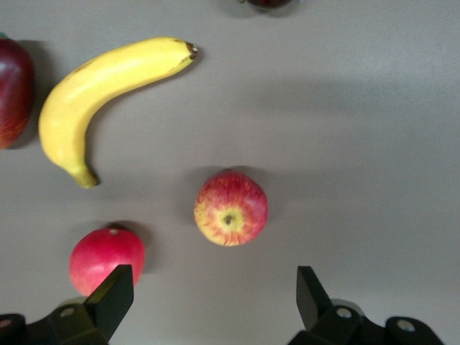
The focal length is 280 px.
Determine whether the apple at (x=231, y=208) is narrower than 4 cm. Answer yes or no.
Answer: No.
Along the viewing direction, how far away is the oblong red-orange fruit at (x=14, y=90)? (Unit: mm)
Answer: Around 250 mm.
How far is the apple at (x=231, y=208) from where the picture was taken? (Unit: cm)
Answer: Roughly 26.2 cm.
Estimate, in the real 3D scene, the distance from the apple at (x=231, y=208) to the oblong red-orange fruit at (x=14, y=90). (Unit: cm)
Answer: That's roughly 22.5 cm.
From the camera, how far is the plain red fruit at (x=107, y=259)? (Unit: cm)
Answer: Looks like 28.3 cm.
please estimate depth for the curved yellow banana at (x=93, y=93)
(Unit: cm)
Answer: Approximately 25.4 cm.
